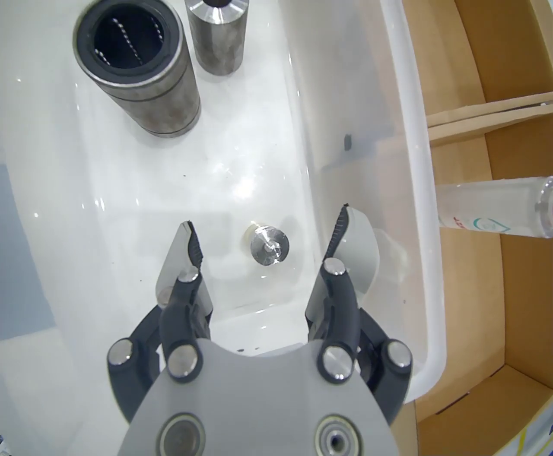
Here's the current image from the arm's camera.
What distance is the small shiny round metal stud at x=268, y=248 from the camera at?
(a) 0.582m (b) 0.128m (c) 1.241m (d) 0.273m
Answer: (b)
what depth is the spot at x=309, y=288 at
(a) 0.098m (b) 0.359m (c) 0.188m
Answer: (c)
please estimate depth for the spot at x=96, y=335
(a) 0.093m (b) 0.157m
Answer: (b)
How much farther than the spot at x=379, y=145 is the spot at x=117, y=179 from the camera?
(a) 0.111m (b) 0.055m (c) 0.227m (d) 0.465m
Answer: (b)
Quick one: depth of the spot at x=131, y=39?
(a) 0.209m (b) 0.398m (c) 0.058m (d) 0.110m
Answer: (d)
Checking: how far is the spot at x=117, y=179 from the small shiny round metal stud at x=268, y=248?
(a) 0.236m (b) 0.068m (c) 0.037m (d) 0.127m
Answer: (d)
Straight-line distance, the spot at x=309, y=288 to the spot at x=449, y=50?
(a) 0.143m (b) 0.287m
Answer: (b)
